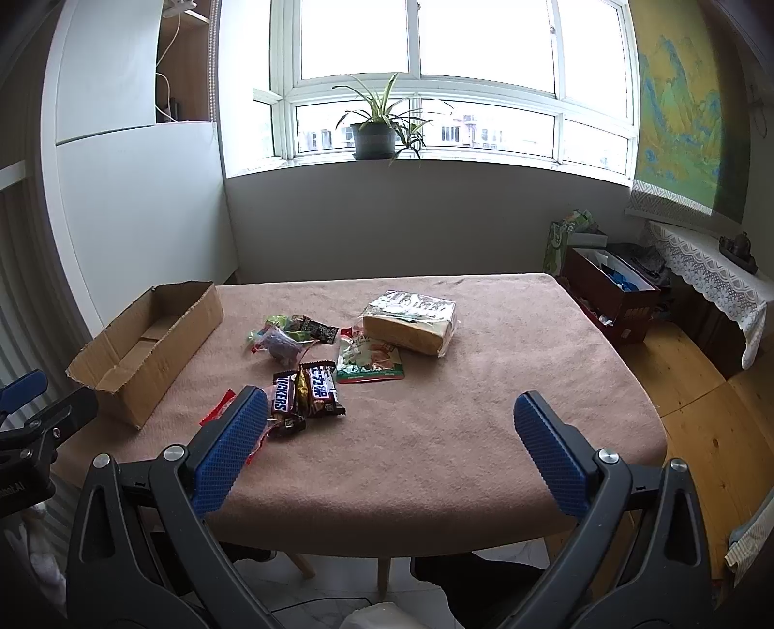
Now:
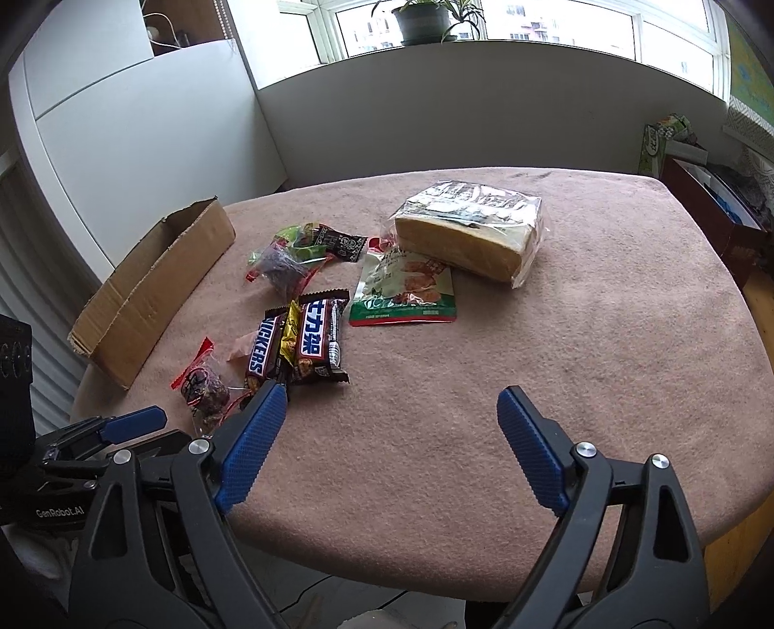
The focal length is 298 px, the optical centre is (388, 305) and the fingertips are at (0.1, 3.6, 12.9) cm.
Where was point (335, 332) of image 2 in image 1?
[333, 385]
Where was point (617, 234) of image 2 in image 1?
[509, 320]
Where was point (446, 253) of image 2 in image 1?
[396, 339]
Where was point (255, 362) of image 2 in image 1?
[278, 404]
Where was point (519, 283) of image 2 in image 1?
[442, 354]
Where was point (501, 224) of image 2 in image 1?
[430, 320]
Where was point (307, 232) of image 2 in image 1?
[295, 321]
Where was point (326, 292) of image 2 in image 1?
[319, 362]
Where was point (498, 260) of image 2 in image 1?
[429, 341]
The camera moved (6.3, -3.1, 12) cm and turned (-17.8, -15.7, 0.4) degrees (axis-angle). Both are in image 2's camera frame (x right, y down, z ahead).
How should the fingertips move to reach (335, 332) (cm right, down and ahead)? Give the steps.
Same point in image 1: (333, 385)
Lens distortion: small
Without the rotation = (333, 385) rotated by (17.8, 15.7, -0.4) degrees = (417, 290)
Disparity in x = 417 - 335 = 82 px
Pixels from centre = 417 - 388 = 29 px
Depth = (focal length · move right - pixels from centre · move ahead) / disparity = (298 · 6.3 - 29 · 12) / 82 = (1877.4 - 348) / 82 = 1529.4 / 82 = 18.7 cm
Right of the camera = (x - centre x) · depth / focal length = (335 - 388) · 18.7 / 298 = -3.3 cm
Down from the camera = (y - centre y) · depth / focal length = (332 - 305) · 18.7 / 298 = 1.7 cm
From the fingertips = (right, down, depth) - fingertips = (-3.3, 1.7, 18.7) - (0.1, 3.6, 12.9) = (-3.4, -1.9, 5.8) cm
Between the fingers? no
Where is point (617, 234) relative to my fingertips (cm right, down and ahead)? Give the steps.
Same point in image 1: (509, 320)
Lens distortion: too large to triangulate
Estimated depth ≈ 21.6 cm
Right of the camera ≈ 21.8 cm
Down from the camera ≈ -6.7 cm
From the fingertips = (right, down, depth) - fingertips = (21.8, -6.7, 21.6) - (0.1, 3.6, 12.9) = (21.7, -10.3, 8.7) cm
Between the fingers? no
